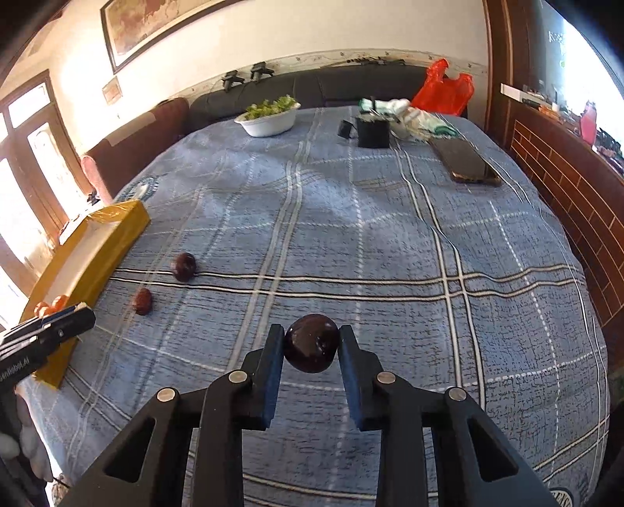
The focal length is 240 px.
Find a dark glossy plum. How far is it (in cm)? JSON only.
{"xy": [311, 343], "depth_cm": 10.5}
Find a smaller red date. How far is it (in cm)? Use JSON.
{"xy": [142, 301], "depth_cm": 19.5}
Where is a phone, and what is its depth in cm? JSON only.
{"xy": [466, 161], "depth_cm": 26.9}
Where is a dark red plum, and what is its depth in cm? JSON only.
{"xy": [184, 266], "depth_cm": 21.1}
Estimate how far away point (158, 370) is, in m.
0.159
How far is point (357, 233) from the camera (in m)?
0.229
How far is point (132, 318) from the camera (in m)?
0.200
